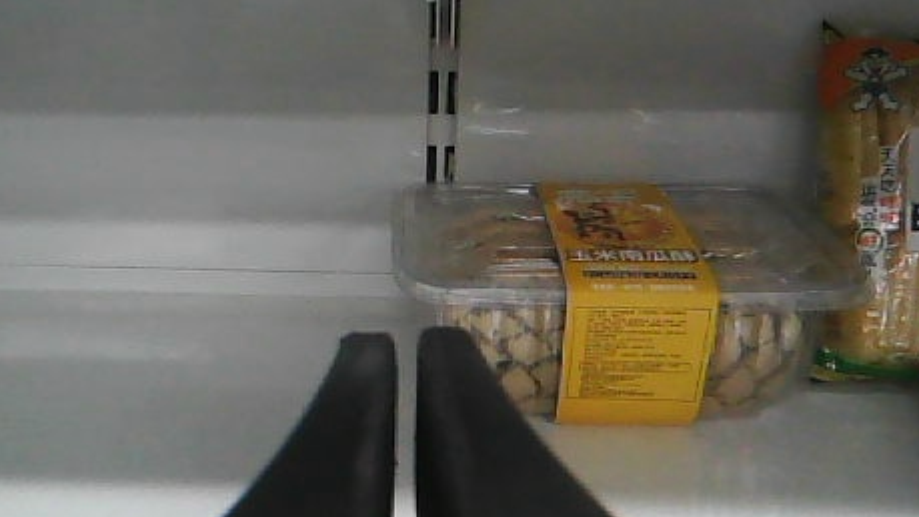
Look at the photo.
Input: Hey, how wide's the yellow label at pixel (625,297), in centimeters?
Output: 7.5 centimeters
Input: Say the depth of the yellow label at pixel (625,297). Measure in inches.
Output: 19.1 inches
